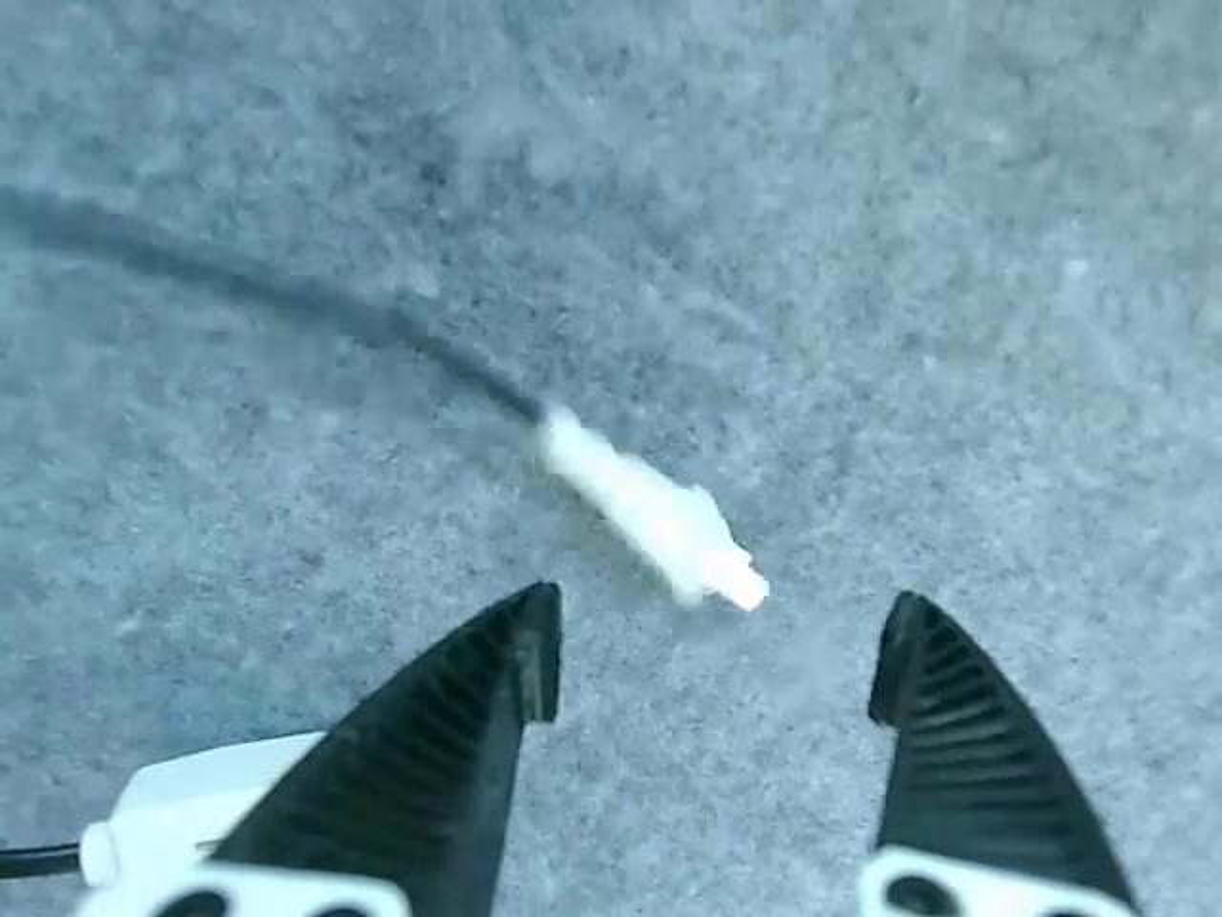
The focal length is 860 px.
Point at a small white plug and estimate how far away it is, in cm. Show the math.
Pixel: (673, 524)
Edge pixels: (555, 407), (753, 609)
Size in the image = sqrt((753 - 555)**2 + (609 - 407)**2) = 283 px
Real size ~ 5.6 cm
Depth = focal length * real size / size in the image = 860 * 5.6 / 283 = 17.0 cm
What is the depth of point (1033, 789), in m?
0.089
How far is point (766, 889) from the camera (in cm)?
18.5
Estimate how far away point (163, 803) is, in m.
0.155
